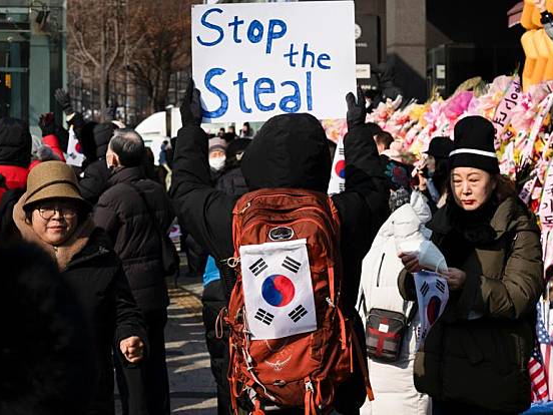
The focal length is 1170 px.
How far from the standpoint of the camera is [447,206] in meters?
5.21

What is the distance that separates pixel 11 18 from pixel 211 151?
7.10 metres

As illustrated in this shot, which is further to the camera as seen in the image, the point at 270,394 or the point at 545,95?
the point at 545,95

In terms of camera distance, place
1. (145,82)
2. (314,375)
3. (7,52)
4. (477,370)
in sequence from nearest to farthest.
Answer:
(314,375) < (477,370) < (7,52) < (145,82)

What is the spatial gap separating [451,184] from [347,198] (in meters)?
0.95

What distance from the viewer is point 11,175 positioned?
7.27 metres

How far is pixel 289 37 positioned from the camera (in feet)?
18.3

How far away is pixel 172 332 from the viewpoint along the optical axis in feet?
39.2

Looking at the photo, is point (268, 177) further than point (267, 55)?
No

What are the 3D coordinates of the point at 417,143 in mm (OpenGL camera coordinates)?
(1333, 602, -11066)

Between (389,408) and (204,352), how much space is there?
4.89 m

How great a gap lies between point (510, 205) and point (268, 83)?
50.5 inches

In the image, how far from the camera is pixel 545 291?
763cm

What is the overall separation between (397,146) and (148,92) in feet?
168

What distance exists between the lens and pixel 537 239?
502 cm

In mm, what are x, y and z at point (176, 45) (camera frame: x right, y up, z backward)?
(-4812, 7810, -56252)

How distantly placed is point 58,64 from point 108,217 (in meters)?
10.2

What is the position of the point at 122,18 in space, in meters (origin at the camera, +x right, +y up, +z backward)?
(-6.53, 8.02, -49.45)

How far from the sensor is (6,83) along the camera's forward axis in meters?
16.2

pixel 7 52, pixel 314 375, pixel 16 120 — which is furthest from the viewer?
pixel 7 52

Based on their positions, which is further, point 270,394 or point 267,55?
point 267,55

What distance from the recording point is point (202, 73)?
17.6 ft

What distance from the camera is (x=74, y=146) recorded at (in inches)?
465
